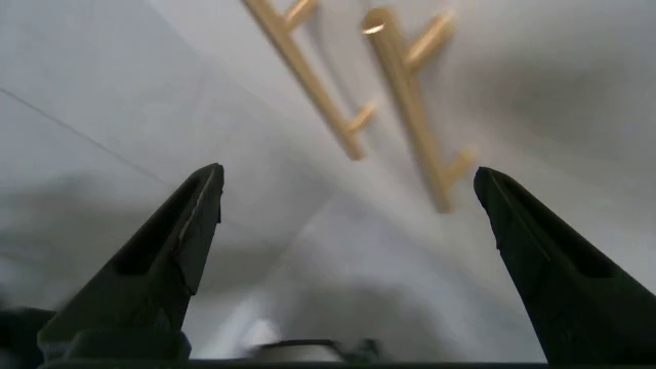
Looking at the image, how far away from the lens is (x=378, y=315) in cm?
74.8

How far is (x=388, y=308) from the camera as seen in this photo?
745mm

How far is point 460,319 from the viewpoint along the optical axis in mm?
673

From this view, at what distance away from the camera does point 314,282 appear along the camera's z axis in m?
0.855

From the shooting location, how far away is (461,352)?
2.130 ft

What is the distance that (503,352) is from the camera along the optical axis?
0.622 metres

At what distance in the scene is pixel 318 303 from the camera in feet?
2.713

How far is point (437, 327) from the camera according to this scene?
2.251 feet

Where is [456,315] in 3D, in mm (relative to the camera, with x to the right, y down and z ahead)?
(264, 266, 678)

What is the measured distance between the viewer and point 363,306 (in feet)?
2.530
